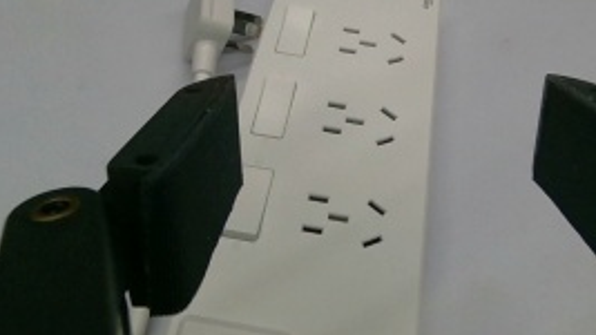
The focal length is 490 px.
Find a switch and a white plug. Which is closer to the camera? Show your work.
Switch: pixel (244, 224), depth ~ 18.2 cm
White plug: pixel (210, 10), depth ~ 22.5 cm
Compare the depths: 18.2 < 22.5
Closer: switch
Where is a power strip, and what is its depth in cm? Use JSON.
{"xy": [306, 304], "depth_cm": 17.1}
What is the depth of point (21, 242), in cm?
6.4
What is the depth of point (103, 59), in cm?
24.5
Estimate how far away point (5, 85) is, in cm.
23.2
